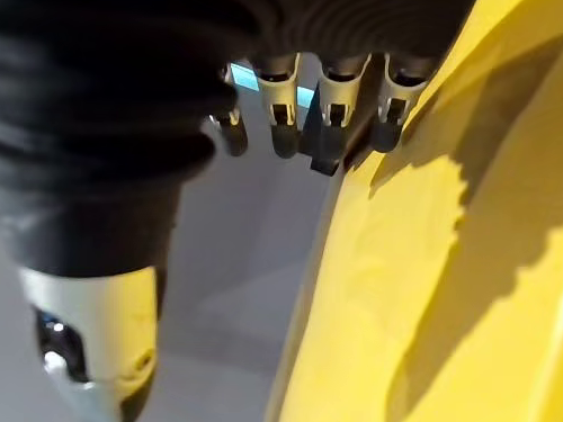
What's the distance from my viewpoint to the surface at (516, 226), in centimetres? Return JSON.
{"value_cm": 10.3}
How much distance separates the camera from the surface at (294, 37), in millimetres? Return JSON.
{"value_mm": 81}
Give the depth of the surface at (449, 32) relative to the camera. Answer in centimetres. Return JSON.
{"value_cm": 8.8}
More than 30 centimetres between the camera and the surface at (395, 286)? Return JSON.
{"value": false}
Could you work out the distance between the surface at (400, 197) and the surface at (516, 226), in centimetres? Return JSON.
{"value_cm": 9.4}
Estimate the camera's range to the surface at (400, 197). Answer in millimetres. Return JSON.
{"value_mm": 196}
